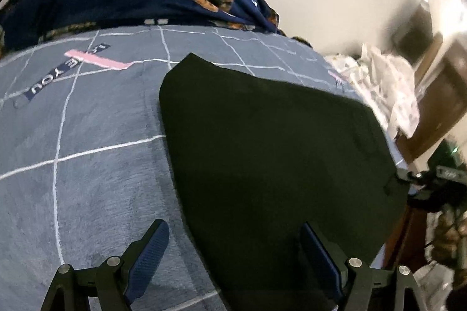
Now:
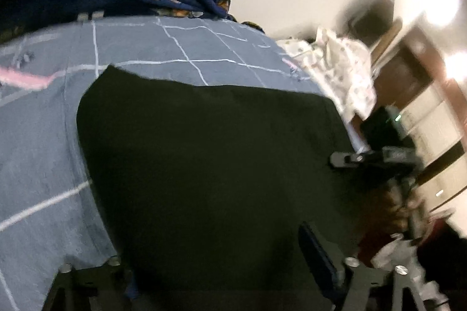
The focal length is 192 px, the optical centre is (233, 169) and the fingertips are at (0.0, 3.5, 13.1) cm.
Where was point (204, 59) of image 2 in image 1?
[257, 65]
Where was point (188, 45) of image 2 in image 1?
[244, 53]
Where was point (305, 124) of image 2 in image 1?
[348, 127]
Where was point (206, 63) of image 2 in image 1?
[260, 69]
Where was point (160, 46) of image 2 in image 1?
[220, 52]
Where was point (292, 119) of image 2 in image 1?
[335, 119]
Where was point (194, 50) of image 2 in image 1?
[249, 58]
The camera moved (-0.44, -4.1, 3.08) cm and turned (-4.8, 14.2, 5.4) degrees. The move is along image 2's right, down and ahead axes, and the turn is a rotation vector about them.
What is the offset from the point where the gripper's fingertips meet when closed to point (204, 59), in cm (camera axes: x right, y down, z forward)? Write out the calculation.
In image 1: (257, 65)
Lens distortion: large, but it mostly cancels out here
Corrected for the turn = (257, 65) rotated by (4.8, -14.2, -5.4) degrees = (198, 43)
Disparity in y = 43 - 59 = -16 px
Pixels from centre = 43 - 169 = -126 px
Depth = (focal length * move down - pixels from centre * move ahead) / disparity = (192 * (-4.1) - (-126) * 3.08) / (-16) = (-787.2 - (-388.08)) / (-16) = -399.12 / (-16) = 24.9 cm
Right of the camera: about -4.4 cm
Down from the camera: about -16.4 cm
Offset = (right, down, depth) - fingertips = (-4.4, -16.4, 24.9) - (0.0, 3.5, 13.1) = (-4.4, -19.9, 11.8) cm
If I closed now, would that point be between the fingertips? no
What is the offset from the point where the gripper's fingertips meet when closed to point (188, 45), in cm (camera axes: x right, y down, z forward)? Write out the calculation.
In image 1: (244, 53)
Lens distortion: too large to triangulate
Estimated depth: about 24.5 cm
Right of the camera: about -6.9 cm
Down from the camera: about -19.1 cm
Offset = (right, down, depth) - fingertips = (-6.9, -19.1, 24.5) - (0.0, 3.5, 13.1) = (-6.9, -22.6, 11.4) cm
If I closed now, would that point be between the fingertips? no
